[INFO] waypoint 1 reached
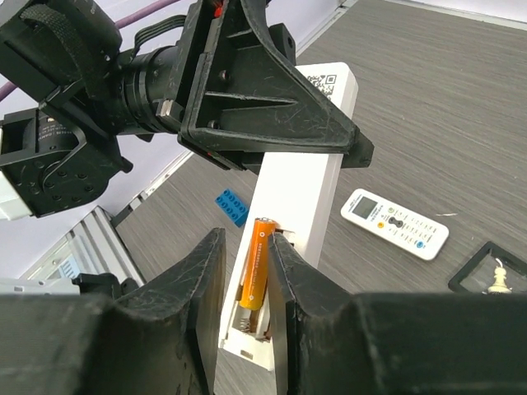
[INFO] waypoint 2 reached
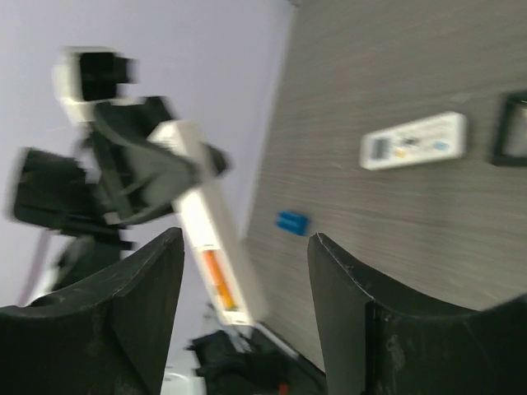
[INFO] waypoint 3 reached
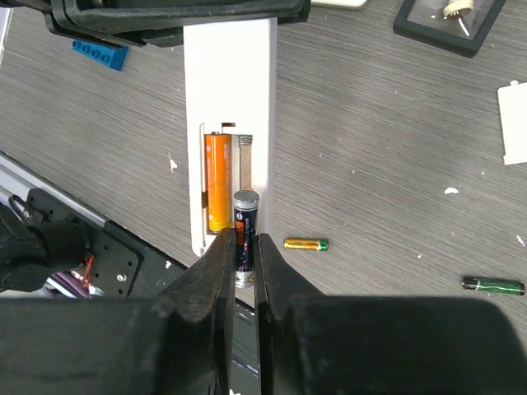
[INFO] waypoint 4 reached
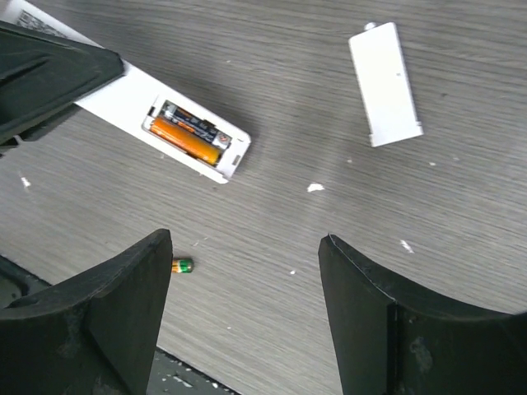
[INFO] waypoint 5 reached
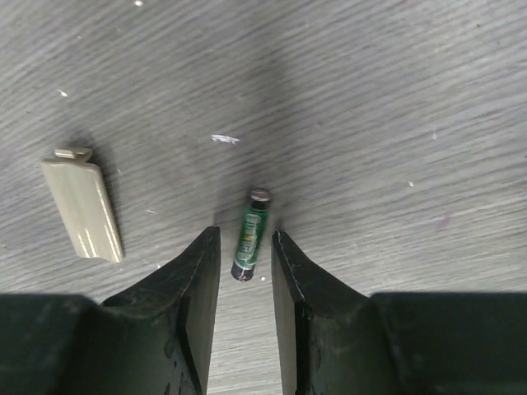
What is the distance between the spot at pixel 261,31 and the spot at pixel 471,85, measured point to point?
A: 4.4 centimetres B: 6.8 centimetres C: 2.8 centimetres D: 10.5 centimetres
B
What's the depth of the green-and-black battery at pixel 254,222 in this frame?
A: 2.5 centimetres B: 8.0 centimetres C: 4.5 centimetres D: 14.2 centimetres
D
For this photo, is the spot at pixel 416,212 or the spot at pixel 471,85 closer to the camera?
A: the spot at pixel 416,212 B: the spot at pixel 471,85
B
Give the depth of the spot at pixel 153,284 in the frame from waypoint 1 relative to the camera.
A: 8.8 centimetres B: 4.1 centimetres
A
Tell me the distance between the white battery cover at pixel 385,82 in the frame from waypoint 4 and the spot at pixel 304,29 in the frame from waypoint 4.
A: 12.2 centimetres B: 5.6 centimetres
B
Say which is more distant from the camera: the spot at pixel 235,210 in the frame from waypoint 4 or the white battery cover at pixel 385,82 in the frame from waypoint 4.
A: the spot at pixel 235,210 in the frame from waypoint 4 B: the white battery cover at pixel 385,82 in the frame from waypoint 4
A
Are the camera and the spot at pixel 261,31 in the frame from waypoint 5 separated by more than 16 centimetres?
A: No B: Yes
A
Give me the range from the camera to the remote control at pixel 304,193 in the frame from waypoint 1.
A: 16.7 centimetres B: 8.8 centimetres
A
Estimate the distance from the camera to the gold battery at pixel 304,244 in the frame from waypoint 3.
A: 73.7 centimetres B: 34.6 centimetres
B
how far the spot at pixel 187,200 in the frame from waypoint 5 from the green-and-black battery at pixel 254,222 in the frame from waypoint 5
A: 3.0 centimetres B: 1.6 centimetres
A
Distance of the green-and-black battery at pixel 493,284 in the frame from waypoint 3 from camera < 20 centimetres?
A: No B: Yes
A
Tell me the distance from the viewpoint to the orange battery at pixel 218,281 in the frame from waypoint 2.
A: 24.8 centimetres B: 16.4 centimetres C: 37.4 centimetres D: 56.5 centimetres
A
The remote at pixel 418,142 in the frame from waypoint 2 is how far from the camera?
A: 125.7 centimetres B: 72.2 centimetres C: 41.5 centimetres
C
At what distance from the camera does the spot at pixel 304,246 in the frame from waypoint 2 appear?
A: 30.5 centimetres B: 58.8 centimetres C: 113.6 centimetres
B
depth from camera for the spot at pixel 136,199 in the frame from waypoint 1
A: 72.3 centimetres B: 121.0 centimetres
A
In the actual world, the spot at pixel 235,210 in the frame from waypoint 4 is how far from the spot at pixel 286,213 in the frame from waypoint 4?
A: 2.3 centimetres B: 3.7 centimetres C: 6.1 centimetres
B
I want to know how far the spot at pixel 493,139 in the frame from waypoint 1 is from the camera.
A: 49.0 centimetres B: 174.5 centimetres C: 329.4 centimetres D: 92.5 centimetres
A
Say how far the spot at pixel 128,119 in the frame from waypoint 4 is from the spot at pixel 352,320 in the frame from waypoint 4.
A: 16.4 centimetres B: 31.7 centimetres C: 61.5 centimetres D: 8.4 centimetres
A
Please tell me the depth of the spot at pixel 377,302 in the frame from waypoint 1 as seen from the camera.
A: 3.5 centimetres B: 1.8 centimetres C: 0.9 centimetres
A
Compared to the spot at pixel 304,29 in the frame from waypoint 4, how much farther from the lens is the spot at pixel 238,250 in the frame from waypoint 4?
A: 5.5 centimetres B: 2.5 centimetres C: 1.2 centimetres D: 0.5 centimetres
A
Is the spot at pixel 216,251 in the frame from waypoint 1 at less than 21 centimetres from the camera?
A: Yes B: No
A
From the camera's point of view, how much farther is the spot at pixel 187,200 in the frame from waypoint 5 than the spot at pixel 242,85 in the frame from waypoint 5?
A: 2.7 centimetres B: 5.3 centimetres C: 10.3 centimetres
A
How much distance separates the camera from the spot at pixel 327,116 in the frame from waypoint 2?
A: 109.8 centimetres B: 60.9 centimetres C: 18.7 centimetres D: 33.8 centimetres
B
